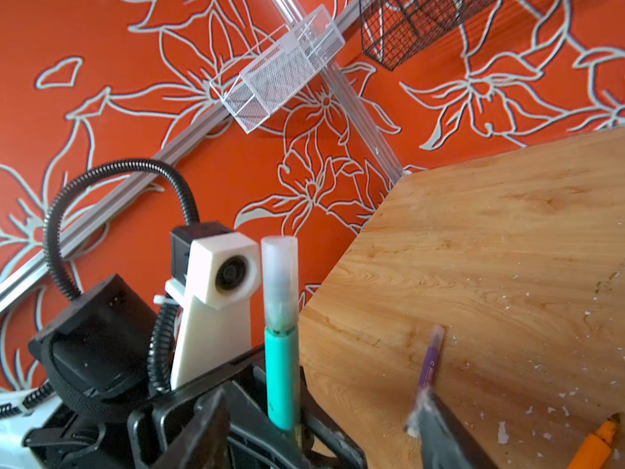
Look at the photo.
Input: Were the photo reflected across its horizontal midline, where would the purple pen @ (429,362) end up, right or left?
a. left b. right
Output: b
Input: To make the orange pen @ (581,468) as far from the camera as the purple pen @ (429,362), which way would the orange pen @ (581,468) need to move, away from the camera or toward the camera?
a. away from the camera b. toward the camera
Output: a
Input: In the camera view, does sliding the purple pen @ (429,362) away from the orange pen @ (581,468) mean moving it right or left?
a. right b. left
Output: b
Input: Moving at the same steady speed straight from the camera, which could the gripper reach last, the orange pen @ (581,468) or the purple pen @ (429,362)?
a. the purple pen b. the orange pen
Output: a
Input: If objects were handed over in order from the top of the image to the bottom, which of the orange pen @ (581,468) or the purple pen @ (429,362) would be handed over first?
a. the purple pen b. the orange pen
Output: a
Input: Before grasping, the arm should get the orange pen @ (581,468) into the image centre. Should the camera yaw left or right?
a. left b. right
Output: b
